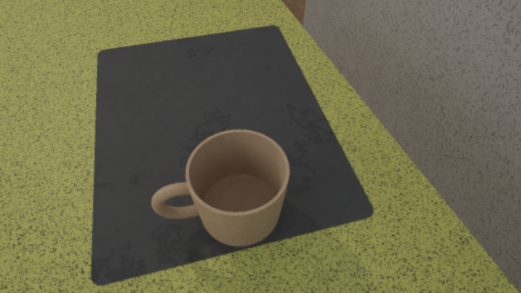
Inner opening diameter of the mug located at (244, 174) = 3 in
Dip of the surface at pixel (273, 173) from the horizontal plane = 86°
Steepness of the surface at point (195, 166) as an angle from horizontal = 87°
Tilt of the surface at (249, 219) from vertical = 3°
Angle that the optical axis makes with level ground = 52°
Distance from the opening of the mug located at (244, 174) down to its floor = 2 in
